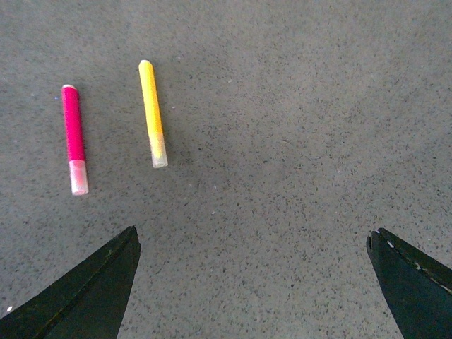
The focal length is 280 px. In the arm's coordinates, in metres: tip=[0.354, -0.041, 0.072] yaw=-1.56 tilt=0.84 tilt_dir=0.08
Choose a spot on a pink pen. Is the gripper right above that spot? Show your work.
Pink pen: pixel (69, 94)
Where the gripper would land: (246, 253)
Error right in the picture: about -0.201 m
Error up in the picture: about 0.171 m
Picture right, in the arm's axes = (cos(yaw), sin(yaw)) = (cos(-1.56), sin(-1.56)) = (0.011, -1.000)
Picture up, in the arm's axes = (-sin(yaw), cos(yaw)) = (1.000, 0.011)
Move = error right * picture right + error up * picture up = -0.201 * (0.011, -1.000) + 0.171 * (1.000, 0.011) = (0.169, 0.203) m
Target = tip + move = (0.354, -0.041) + (0.169, 0.203) = (0.523, 0.162) m
Length of the move = sqrt(0.169^2 + 0.203^2) = 0.264 m
Lined up (within 0.02 m)? 0.264 >= 0.02, so no
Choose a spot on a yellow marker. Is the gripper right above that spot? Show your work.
Yellow marker: pixel (146, 70)
Where the gripper would land: (246, 253)
Error right in the picture: about -0.114 m
Error up in the picture: about 0.202 m
Picture right, in the arm's axes = (cos(yaw), sin(yaw)) = (cos(-1.56), sin(-1.56)) = (0.011, -1.000)
Picture up, in the arm's axes = (-sin(yaw), cos(yaw)) = (1.000, 0.011)
Move = error right * picture right + error up * picture up = -0.114 * (0.011, -1.000) + 0.202 * (1.000, 0.011) = (0.201, 0.116) m
Target = tip + move = (0.354, -0.041) + (0.201, 0.116) = (0.555, 0.075) m
Length of the move = sqrt(0.201^2 + 0.116^2) = 0.232 m
Lined up (within 0.02 m)? 0.232 >= 0.02, so no
